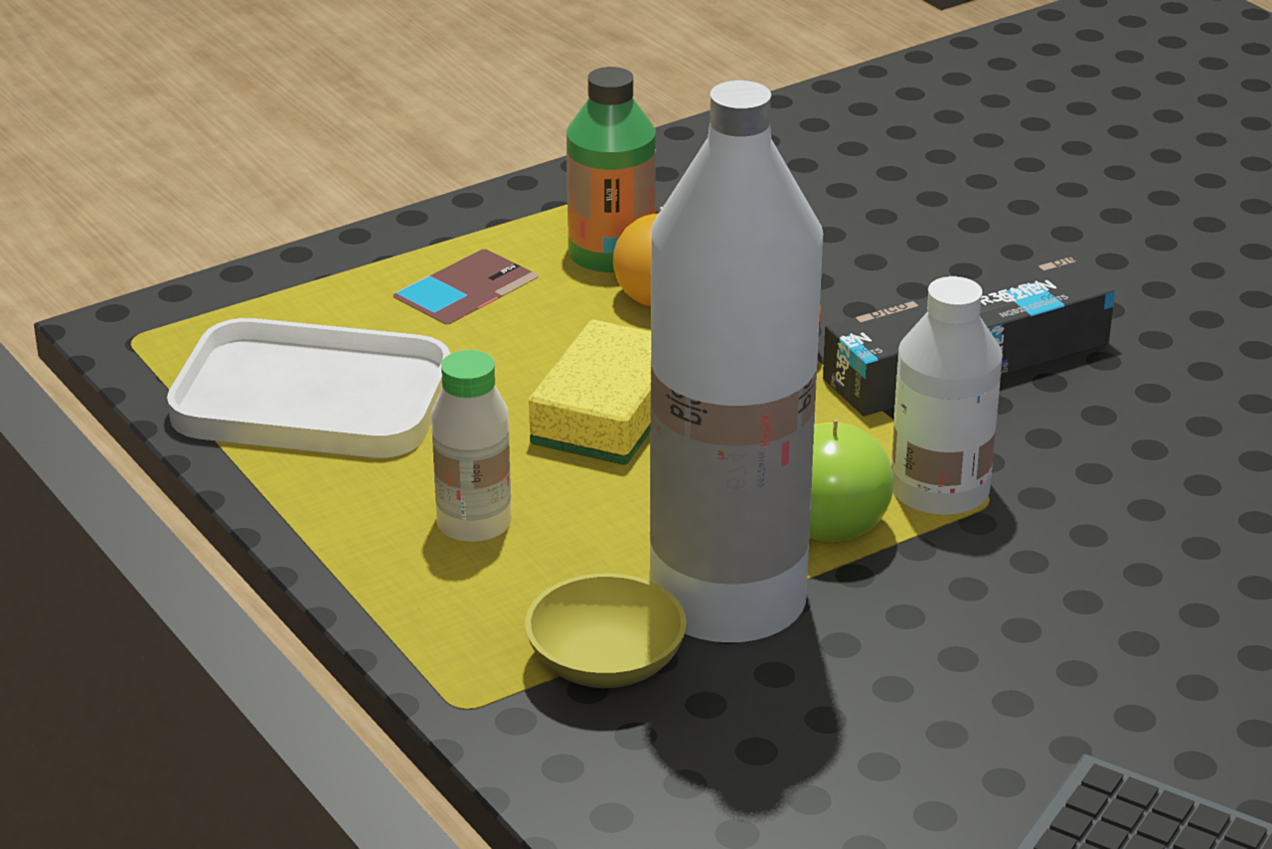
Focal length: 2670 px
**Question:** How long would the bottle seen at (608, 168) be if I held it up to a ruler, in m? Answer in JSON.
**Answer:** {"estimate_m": 0.14}

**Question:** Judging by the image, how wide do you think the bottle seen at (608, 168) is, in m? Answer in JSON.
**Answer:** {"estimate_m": 0.06}

